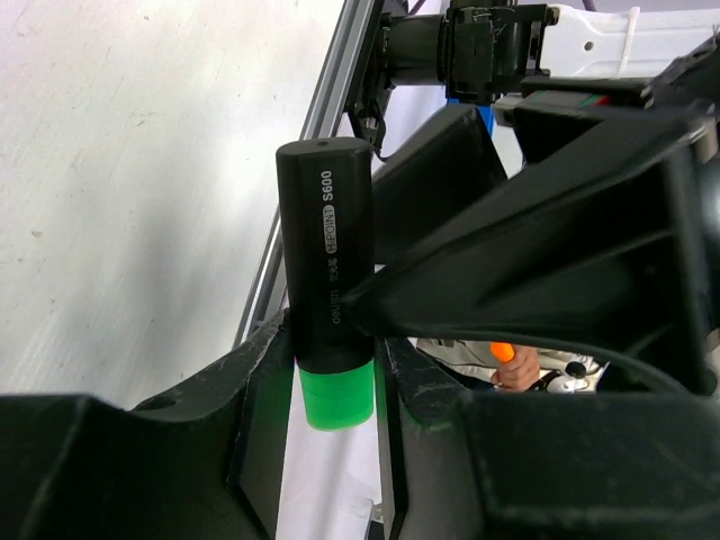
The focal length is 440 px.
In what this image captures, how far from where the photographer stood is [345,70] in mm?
356

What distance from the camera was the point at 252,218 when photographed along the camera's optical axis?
26.3cm

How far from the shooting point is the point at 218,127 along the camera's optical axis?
22.3cm

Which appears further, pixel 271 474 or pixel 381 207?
pixel 381 207

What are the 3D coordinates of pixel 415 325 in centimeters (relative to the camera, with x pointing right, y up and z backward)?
(1.7, -1.4, -11.7)

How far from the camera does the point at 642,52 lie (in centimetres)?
35.0

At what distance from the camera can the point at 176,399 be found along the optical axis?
0.252 feet

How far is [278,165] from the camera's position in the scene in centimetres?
11.7

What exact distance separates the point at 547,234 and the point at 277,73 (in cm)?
21.5

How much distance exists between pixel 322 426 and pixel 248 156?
163 mm

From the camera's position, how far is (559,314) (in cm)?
12.4

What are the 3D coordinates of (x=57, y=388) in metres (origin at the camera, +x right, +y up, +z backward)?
(-0.105, -0.041, -0.156)

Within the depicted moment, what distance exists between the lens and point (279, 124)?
0.912ft

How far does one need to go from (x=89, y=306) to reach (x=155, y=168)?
6.3 cm

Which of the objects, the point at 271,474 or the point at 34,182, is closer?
the point at 271,474

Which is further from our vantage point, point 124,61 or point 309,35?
point 309,35

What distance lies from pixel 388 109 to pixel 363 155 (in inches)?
16.45

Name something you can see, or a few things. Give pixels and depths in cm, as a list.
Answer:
- green cap (338, 398): 14.5 cm
